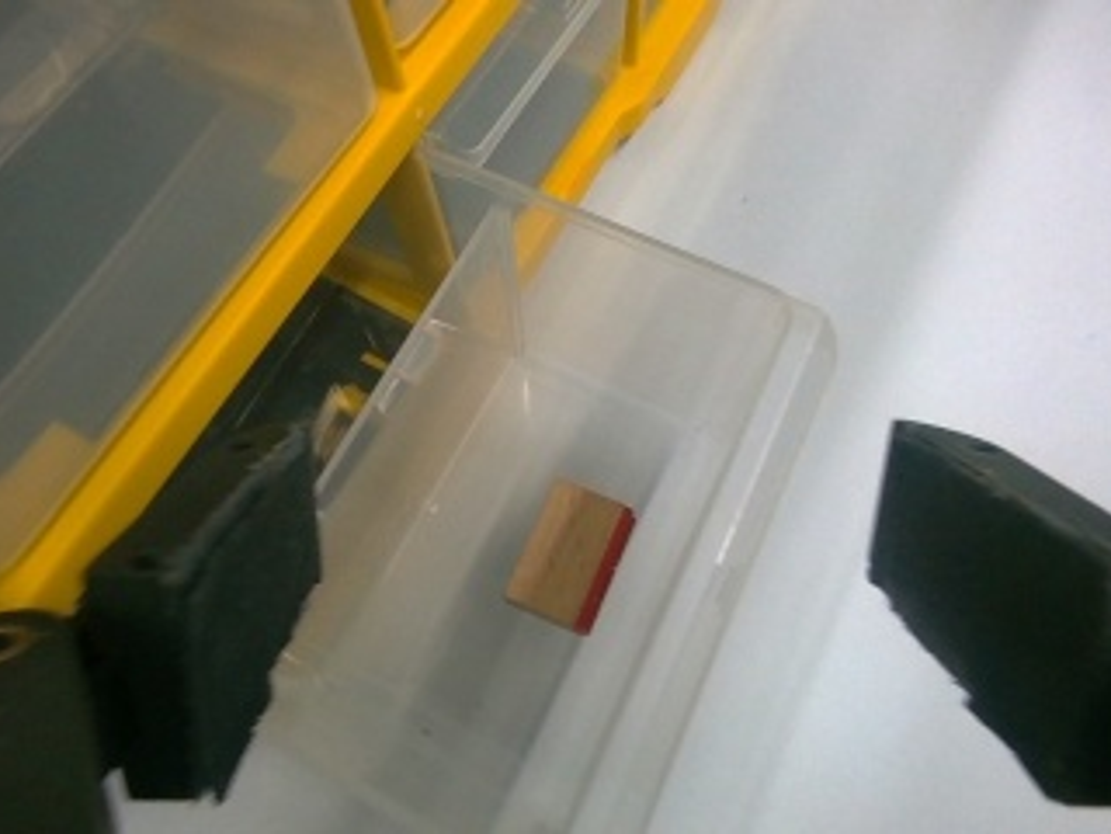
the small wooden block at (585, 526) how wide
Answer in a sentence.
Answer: The physical width of the small wooden block at (585, 526) comes out to 24 millimeters.
